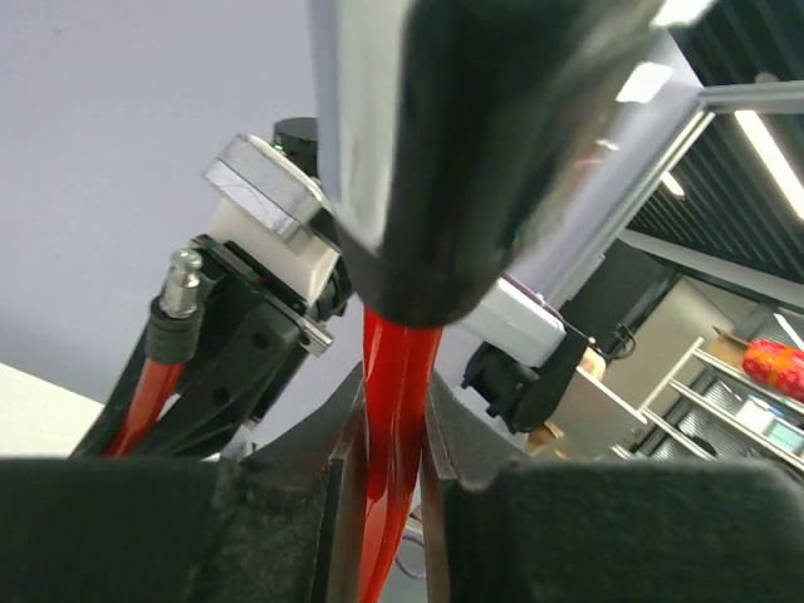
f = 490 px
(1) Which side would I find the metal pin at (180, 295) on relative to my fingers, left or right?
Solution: left
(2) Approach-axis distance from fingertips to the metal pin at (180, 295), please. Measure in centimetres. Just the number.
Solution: 2.9
